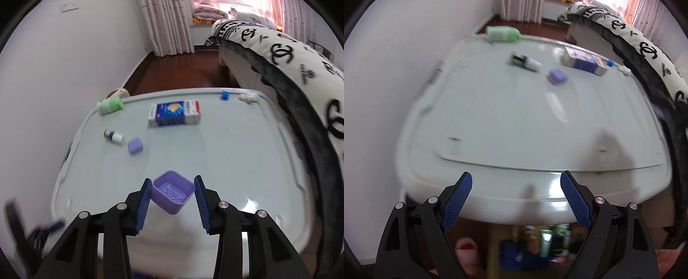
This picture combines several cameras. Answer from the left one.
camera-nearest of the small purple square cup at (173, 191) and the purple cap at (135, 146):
The small purple square cup
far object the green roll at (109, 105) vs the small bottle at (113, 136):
The green roll
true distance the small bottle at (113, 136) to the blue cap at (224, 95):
0.31 meters
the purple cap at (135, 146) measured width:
0.04 meters
